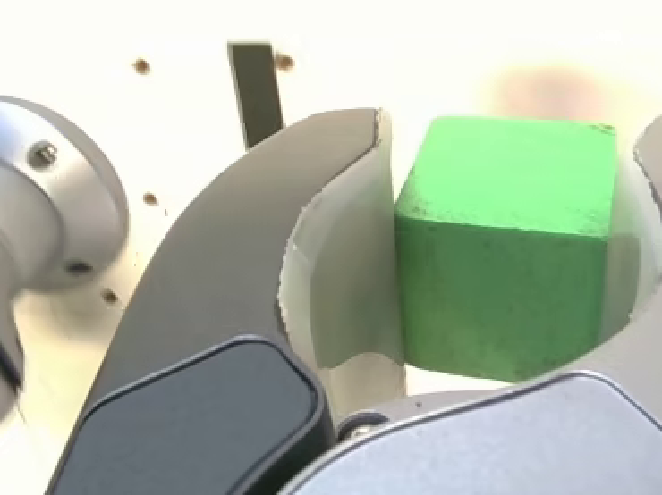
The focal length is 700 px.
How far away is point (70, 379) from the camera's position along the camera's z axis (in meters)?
0.427

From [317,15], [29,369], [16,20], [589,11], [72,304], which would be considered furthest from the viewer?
[29,369]

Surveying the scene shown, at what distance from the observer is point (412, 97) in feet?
0.937

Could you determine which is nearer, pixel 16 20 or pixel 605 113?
pixel 605 113

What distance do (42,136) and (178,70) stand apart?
71mm

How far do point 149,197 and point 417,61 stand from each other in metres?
0.148

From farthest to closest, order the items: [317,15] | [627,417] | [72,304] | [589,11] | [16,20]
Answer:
[72,304]
[16,20]
[317,15]
[589,11]
[627,417]

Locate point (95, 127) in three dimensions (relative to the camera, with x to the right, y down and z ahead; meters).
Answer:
(-0.108, -0.056, 0.328)

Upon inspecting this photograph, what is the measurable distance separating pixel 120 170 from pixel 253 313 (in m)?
0.277

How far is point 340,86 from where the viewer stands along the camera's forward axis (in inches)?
11.42

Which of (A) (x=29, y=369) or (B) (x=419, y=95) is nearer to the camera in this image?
(B) (x=419, y=95)

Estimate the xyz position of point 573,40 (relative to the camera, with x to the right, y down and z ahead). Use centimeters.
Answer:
(9.4, -8.0, 25.8)

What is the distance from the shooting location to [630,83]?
0.262 m

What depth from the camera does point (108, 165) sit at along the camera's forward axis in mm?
335

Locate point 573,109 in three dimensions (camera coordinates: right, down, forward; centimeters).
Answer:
(9.9, -5.6, 27.3)

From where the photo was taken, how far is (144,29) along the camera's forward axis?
0.296 metres

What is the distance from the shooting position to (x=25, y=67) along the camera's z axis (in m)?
0.318

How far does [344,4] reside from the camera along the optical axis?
10.66 inches

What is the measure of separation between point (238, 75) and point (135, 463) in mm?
249

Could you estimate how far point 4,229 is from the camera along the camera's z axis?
1.012 ft

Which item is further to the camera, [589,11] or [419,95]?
[419,95]

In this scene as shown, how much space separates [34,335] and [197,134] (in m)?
0.174
